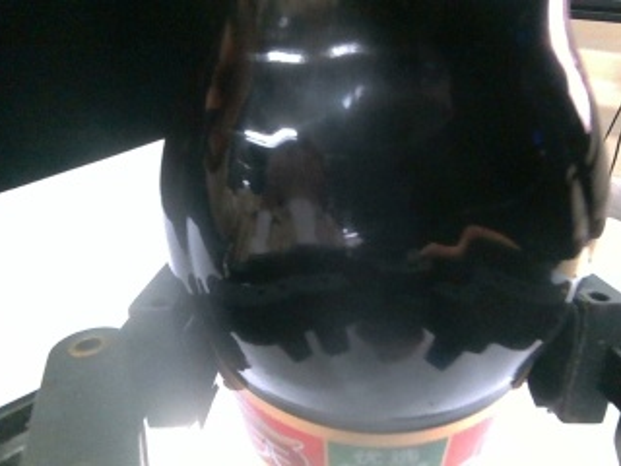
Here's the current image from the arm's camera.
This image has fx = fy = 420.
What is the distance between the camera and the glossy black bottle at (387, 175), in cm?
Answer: around 5.3 cm
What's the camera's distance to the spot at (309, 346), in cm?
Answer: around 6.2 cm
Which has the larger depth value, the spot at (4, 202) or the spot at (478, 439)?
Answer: the spot at (4, 202)
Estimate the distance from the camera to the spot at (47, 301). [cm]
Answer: around 26.8 cm
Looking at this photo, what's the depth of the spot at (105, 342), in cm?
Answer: around 6.8 cm
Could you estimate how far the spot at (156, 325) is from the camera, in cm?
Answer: around 7.2 cm
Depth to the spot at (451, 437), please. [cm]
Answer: around 7.4 cm
